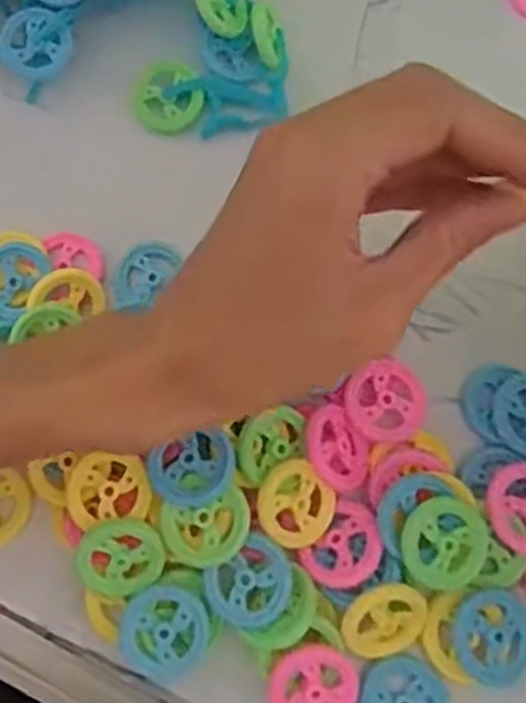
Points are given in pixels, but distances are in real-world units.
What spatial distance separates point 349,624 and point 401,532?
0.04 meters

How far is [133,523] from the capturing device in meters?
0.29

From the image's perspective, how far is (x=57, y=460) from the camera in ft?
0.98

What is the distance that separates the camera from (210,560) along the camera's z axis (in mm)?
291

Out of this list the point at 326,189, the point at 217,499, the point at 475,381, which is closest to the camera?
the point at 326,189

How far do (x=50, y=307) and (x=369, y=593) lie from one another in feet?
0.49

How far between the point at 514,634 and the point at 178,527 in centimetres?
12.0

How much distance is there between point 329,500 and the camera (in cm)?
30.8

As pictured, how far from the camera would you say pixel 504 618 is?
0.31m

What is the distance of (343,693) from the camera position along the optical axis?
301 mm

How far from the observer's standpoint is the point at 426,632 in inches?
12.21

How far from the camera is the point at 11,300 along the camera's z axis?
0.31 metres

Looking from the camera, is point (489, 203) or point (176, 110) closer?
point (489, 203)

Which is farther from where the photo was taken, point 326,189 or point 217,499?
point 217,499

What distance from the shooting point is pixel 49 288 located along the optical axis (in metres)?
0.30

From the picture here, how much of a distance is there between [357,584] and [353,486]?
3.2 cm

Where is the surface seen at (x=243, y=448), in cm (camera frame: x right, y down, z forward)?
(-0.8, 3.2, 29.9)

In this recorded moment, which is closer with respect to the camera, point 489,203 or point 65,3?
point 489,203

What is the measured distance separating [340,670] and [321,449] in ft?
0.23

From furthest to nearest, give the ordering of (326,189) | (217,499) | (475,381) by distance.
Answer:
(475,381) > (217,499) > (326,189)

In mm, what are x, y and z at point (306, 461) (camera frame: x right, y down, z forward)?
(14, 37, 302)

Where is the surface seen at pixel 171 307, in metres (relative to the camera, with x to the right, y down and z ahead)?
(-0.027, -0.013, 0.242)

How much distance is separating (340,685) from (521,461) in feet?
0.33
